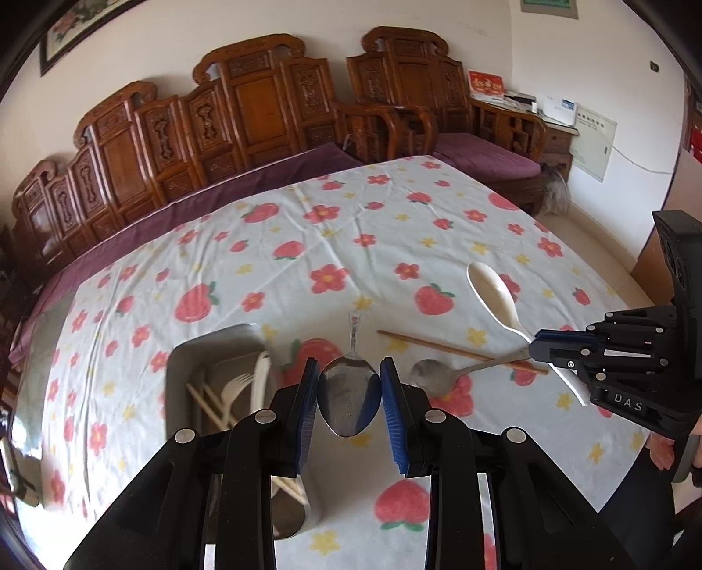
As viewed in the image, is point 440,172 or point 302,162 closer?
point 440,172

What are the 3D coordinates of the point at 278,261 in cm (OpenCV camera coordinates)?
(-11.3, -5.8, 40.9)

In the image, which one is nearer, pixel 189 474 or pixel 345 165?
pixel 189 474

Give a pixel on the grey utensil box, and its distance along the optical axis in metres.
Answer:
(211, 351), 0.272 metres

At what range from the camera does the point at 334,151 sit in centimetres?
103.0

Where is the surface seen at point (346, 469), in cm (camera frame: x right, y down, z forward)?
(-0.4, 15.4, 20.9)

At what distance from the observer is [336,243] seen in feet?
1.387

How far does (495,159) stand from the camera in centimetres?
87.9

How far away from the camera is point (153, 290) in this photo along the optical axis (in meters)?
0.401

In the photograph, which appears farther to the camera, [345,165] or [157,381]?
[345,165]

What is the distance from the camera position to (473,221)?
0.438 metres

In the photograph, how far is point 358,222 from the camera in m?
0.459

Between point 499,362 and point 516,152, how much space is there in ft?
4.240

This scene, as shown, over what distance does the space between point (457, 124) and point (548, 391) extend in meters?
1.509

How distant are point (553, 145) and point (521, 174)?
0.581m

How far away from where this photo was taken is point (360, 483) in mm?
198

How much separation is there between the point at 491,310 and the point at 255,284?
1.026ft

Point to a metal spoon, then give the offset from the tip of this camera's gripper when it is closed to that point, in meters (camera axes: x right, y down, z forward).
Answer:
[349, 397], offset (0.000, 0.008, -0.018)

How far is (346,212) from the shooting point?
48.4cm
